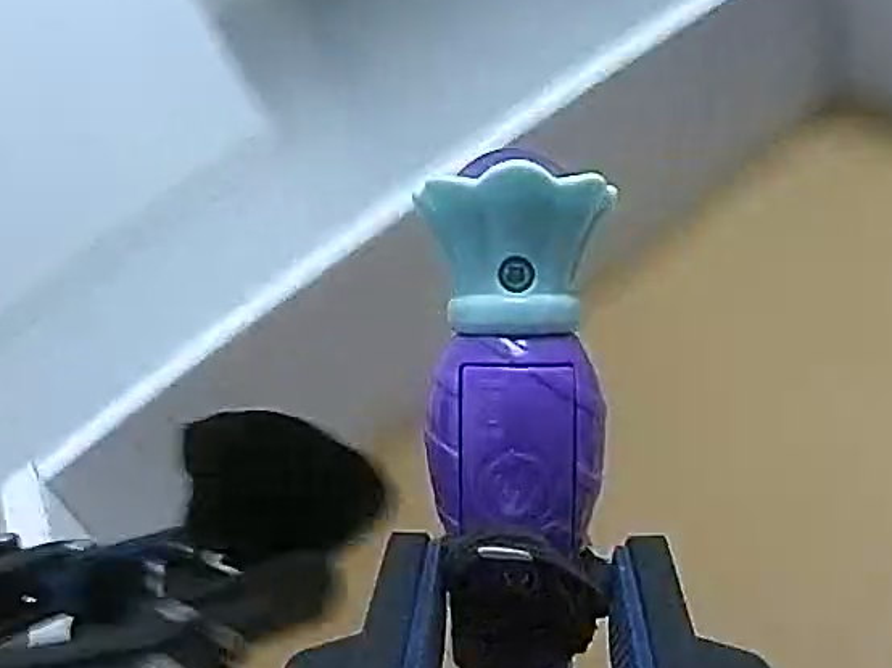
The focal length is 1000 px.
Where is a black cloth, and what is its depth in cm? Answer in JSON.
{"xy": [279, 488], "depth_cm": 22.9}
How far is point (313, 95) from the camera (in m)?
2.335
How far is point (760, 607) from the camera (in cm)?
31.3
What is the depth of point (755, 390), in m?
0.386
